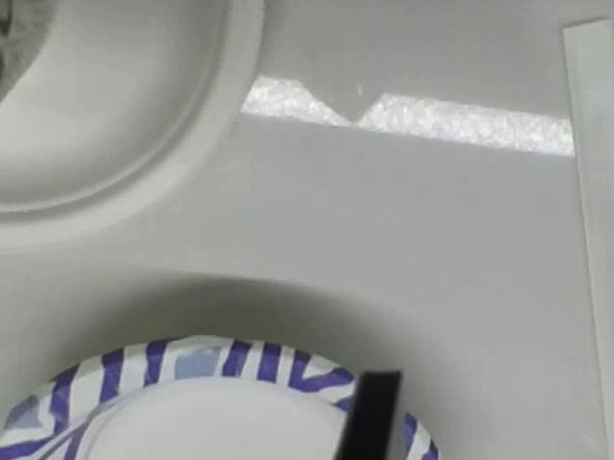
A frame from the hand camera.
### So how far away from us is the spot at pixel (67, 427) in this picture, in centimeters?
28.5

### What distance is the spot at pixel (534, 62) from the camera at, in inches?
10.7

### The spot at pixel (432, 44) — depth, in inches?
10.8

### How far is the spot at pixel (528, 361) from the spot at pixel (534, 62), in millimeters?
100

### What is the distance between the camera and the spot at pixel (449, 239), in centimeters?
29.4

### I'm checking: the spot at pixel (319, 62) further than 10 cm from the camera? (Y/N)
Y

